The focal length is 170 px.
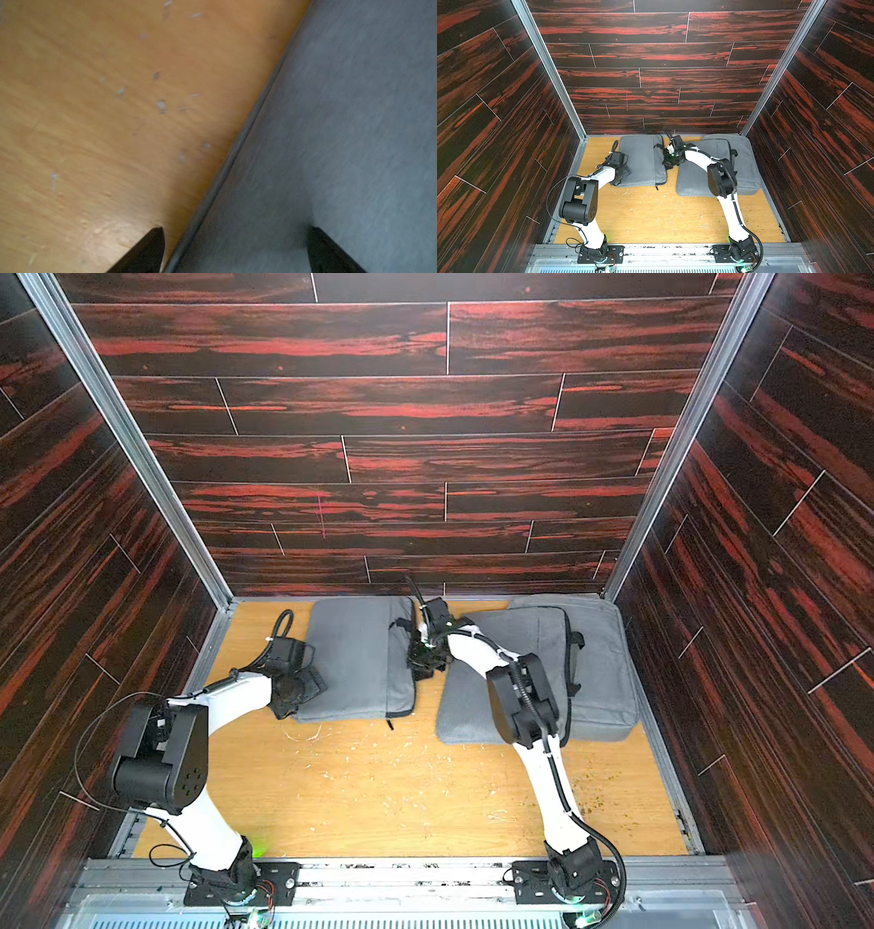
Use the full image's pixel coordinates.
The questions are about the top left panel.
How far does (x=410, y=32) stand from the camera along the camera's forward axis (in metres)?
0.090

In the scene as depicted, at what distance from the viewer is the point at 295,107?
3.59 inches

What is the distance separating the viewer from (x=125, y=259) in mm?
72

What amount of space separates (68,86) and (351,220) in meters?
0.176

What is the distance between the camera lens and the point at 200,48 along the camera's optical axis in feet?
0.367

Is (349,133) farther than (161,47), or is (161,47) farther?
(161,47)

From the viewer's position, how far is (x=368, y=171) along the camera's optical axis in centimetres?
8.8

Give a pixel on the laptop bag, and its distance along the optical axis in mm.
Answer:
(364,144), 88 mm

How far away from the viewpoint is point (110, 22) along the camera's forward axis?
0.351ft

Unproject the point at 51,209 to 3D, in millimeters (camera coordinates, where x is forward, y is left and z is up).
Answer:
(104, 97, -40)

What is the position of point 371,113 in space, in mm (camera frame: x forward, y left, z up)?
(88, -84, 11)

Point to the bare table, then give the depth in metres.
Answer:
(89, 119), 0.106 metres

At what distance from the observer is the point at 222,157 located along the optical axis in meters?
0.114

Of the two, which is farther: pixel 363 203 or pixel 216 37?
pixel 216 37

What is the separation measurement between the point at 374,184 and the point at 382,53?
68 mm

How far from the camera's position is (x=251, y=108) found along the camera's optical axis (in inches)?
4.56

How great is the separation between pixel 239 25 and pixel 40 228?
0.554ft
